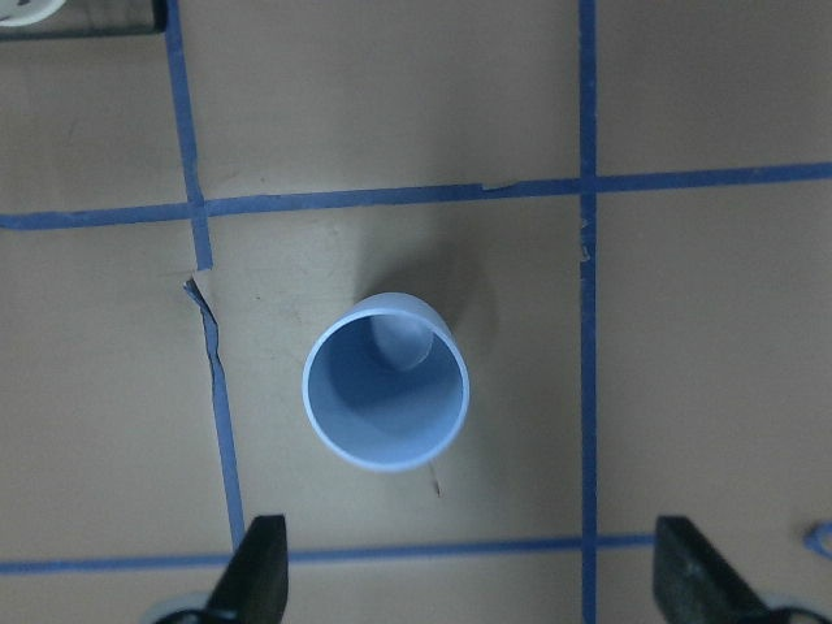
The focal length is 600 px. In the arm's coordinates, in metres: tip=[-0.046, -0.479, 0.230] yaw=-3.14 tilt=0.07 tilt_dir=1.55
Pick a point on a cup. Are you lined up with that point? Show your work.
Cup: at (385, 373)
Going straight down, the gripper lands at: (442, 344)
Offset right in the picture: about -0.036 m
Offset up in the picture: about -0.020 m
Picture right, in the arm's axes = (cos(yaw), sin(yaw)) = (cos(-3.14), sin(-3.14)) = (-1.000, -0.002)
Picture up, in the arm's axes = (-sin(yaw), cos(yaw)) = (0.002, -1.000)
Move = offset right * picture right + offset up * picture up = -0.036 * (-1.000, -0.002) + (-0.020) * (0.002, -1.000) = (0.036, 0.020) m
New position = tip + move = (-0.046, -0.479) + (0.036, 0.020) = (-0.010, -0.459) m
Length of the move = sqrt(0.036^2 + 0.020^2) = 0.041 m
Lined up (within 0.02 m)? 0.041 >= 0.02, so no
